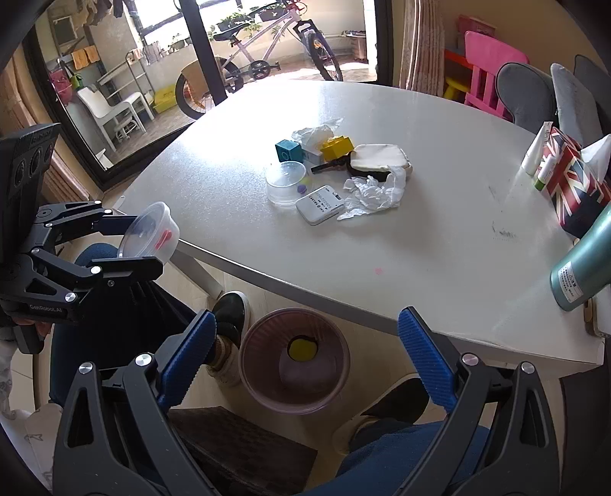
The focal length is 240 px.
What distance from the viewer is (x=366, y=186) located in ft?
0.803

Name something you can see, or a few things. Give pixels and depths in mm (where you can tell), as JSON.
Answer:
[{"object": "teal bottle", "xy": [582, 263]}, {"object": "white table", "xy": [420, 214], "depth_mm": 239}, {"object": "clear lid", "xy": [285, 182]}, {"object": "cream pouch", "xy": [380, 158], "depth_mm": 265}, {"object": "crumpled tissue", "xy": [313, 134], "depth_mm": 296}, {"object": "flag tissue box", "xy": [571, 183]}]

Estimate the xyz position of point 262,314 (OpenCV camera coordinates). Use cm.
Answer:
(-12.7, 19.9, 67.5)

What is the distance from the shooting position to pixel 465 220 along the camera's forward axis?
22.6cm

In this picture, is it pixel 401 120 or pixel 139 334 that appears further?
pixel 401 120

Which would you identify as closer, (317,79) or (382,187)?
(382,187)

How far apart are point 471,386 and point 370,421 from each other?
0.476 meters

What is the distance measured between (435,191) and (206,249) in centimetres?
28.5

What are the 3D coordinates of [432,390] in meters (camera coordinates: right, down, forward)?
(0.050, 0.056, 0.070)

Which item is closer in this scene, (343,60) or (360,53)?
(360,53)

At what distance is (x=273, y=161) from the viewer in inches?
12.84

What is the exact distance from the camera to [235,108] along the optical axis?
0.487 metres

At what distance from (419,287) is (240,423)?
21.31 inches

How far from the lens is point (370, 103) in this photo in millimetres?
402

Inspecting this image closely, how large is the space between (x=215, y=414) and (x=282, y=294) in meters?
0.443

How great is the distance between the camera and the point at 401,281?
0.202m

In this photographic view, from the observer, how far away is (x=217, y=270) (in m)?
0.772

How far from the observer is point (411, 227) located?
23.2 cm
